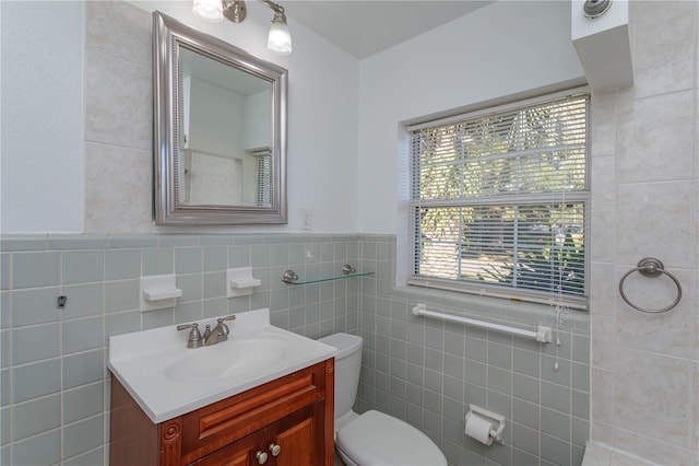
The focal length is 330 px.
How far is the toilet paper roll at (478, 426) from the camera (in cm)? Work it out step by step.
Endpoints: (464, 425), (492, 439)
Actual span ≈ 14.6 cm
Span in pixels = sqrt((492 - 464)^2 + (439 - 425)^2) = 31 px
Depth = focal length * actual span / span in pixels = 330 * 14.6 / 31 = 155.4 cm
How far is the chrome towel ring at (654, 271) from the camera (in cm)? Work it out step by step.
Endpoints: (630, 268), (670, 310)
Actual span ≈ 20.9 cm
Span in pixels = sqrt((670 - 630)^2 + (310 - 268)^2) = 58 px
Depth = focal length * actual span / span in pixels = 330 * 20.9 / 58 = 118.9 cm
